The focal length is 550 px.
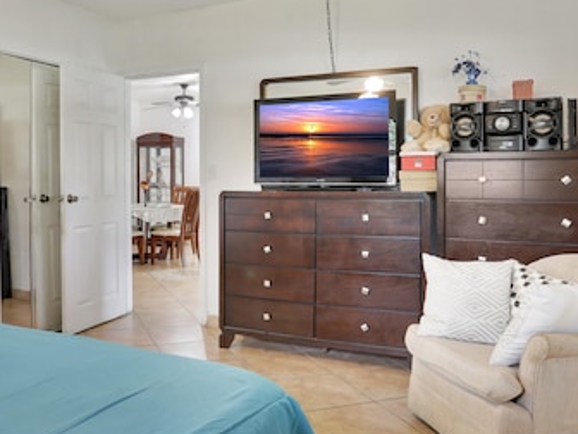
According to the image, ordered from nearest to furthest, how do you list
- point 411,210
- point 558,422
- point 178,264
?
point 558,422 < point 411,210 < point 178,264

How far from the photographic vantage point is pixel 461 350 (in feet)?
8.01

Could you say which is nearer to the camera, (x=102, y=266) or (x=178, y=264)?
(x=102, y=266)

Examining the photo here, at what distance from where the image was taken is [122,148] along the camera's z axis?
15.2 feet

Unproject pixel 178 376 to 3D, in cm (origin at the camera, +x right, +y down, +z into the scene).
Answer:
(-27, 37, 132)

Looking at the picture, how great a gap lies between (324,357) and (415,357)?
108cm

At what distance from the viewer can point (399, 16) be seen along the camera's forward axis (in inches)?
147

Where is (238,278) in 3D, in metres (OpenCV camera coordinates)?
(-0.35, 0.40, 3.75)

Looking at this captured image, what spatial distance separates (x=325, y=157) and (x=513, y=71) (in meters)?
1.28

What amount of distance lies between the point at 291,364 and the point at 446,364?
1343 mm

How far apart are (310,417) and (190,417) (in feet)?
5.85

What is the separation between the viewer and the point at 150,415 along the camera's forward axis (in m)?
1.11

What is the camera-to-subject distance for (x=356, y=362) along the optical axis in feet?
11.8

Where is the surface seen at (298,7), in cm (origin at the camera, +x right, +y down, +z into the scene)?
(6, -154, 397)

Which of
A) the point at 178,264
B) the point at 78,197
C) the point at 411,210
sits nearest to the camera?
the point at 411,210

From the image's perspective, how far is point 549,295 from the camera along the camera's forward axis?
221 cm

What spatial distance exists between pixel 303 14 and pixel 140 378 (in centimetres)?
328

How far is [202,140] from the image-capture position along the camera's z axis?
14.1ft

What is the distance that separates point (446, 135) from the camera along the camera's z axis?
3.45 metres

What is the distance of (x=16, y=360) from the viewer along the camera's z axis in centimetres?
139

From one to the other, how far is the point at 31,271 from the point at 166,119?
5070mm

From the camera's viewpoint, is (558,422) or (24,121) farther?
(24,121)

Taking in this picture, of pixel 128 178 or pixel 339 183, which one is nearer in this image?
pixel 339 183
